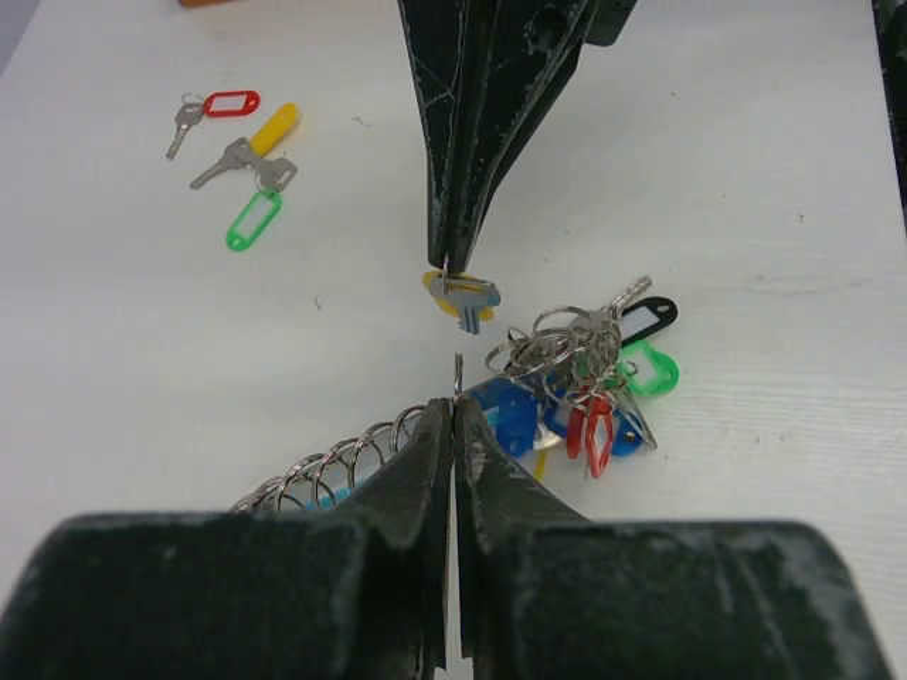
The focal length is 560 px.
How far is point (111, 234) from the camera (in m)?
0.395
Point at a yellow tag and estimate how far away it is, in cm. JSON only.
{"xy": [486, 312], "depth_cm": 19.4}
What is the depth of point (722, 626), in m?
0.030
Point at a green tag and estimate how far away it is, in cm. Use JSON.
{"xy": [265, 204], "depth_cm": 36.5}
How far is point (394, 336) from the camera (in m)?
0.308
